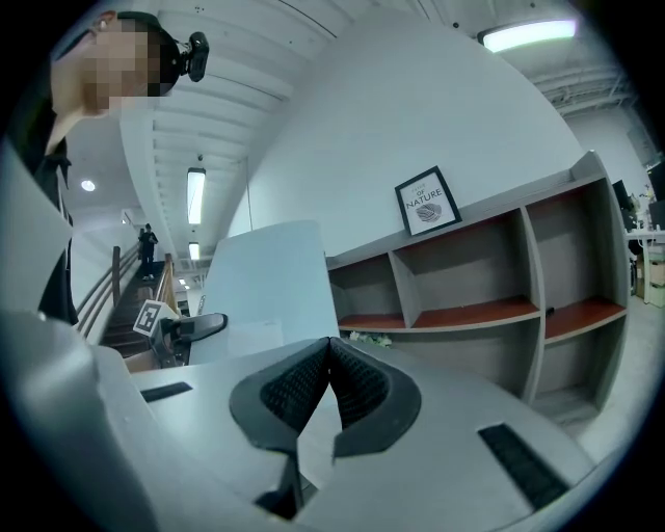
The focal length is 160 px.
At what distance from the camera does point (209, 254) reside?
12.251 ft

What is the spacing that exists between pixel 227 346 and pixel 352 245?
53.9cm

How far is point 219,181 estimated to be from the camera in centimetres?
174.7

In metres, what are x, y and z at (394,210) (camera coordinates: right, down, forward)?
(0.207, -0.177, 0.497)

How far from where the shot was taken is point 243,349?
18.1 cm

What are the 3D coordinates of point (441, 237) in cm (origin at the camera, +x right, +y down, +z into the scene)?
(27.0, -6.3, 34.6)

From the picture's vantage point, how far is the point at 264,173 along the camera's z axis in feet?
3.895

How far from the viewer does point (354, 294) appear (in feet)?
2.085

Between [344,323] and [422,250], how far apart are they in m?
0.364

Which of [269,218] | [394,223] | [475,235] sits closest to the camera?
[475,235]

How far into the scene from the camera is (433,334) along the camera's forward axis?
421 millimetres

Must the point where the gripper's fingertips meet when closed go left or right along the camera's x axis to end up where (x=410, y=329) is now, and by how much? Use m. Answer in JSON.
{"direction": "right", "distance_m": 0.204}

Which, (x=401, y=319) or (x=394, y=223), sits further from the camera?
(x=394, y=223)

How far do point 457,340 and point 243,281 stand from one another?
22.78 inches

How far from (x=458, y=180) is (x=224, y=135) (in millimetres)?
2019

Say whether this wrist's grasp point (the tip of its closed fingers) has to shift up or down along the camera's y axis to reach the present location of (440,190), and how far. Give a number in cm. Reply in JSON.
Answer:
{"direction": "up", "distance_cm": 25.2}

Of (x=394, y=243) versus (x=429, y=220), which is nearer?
(x=429, y=220)

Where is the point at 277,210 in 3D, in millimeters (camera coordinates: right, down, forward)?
(-387, -368, 1040)

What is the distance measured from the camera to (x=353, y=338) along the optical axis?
1.559 feet

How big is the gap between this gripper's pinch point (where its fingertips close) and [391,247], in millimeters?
331

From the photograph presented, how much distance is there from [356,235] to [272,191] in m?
0.842

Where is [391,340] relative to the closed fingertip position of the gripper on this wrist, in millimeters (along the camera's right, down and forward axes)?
(216, 227, 408)

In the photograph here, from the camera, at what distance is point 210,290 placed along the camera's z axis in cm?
24.7

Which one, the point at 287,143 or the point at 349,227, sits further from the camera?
the point at 287,143

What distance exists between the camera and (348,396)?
0.082 meters

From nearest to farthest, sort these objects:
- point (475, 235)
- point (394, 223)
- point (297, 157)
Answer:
point (475, 235)
point (394, 223)
point (297, 157)

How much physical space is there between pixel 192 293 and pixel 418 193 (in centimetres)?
671.8
